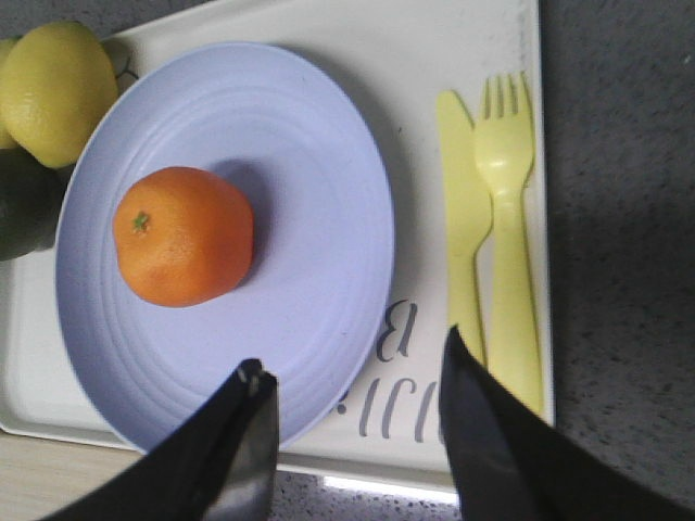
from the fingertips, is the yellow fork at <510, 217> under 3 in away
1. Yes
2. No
2
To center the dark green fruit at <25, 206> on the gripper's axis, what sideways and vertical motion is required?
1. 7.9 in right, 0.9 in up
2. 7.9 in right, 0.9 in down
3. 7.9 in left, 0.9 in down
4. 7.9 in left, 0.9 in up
3
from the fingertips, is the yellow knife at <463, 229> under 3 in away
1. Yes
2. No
2
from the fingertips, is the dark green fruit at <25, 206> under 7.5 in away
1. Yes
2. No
2
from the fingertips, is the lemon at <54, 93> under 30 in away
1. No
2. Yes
2
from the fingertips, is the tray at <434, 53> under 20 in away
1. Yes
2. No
1
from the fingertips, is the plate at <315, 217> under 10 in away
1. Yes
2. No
1
